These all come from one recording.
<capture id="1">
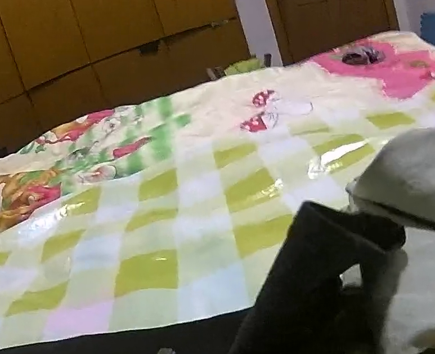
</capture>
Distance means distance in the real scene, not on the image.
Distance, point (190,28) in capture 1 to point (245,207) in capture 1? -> 6.4 feet.
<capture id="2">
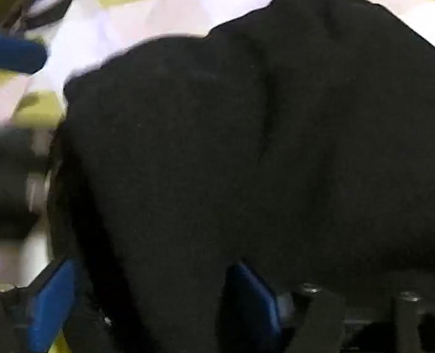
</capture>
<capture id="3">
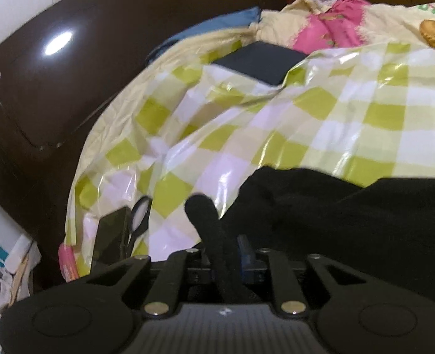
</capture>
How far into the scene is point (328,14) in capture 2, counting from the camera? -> 0.6 feet.
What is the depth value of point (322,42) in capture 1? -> 8.8 feet.
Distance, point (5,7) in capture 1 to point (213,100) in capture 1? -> 5.8 feet.
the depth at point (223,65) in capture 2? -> 0.6 feet.
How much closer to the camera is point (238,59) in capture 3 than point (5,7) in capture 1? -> 5.0 feet.
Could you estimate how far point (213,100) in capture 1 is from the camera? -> 3.2 feet.
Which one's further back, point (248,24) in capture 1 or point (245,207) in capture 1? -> Point (248,24) in capture 1.
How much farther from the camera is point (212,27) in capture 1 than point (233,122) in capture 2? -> 6.7 feet.
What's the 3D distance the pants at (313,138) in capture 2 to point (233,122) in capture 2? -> 0.1 feet.
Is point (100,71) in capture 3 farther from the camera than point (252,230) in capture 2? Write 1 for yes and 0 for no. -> 1
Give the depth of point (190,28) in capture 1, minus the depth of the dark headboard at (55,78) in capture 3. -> 5.5 feet.
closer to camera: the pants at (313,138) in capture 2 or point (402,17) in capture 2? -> The pants at (313,138) in capture 2.
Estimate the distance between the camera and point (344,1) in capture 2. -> 0.6 feet.
